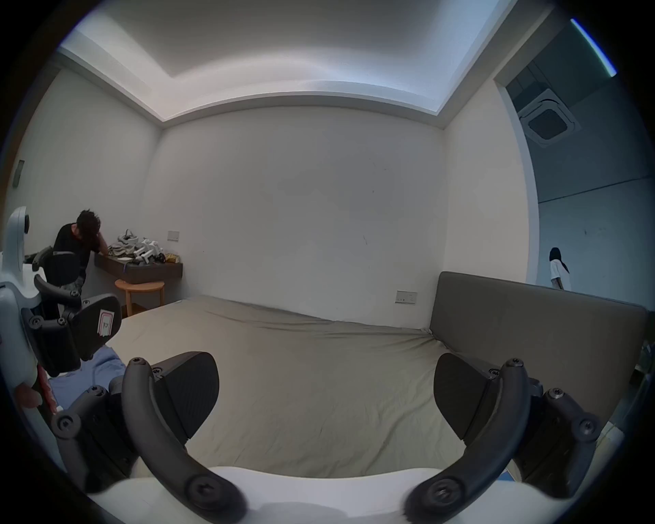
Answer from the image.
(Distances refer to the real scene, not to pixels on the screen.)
What's the spatial distance between the point at x=364, y=402 and the point at x=422, y=139? Reply in plain English.
~197 centimetres
The point at x=343, y=165 or the point at x=364, y=402: which one is farther away from the camera? Reply in plain English.
I think the point at x=343, y=165.
For this image, determine the depth of the point at x=307, y=263. Reply in plain English.
Estimated at 147 centimetres.
What's the distance to the point at x=245, y=308 from the camera position? Reply in plain English.
It's 139 centimetres away.
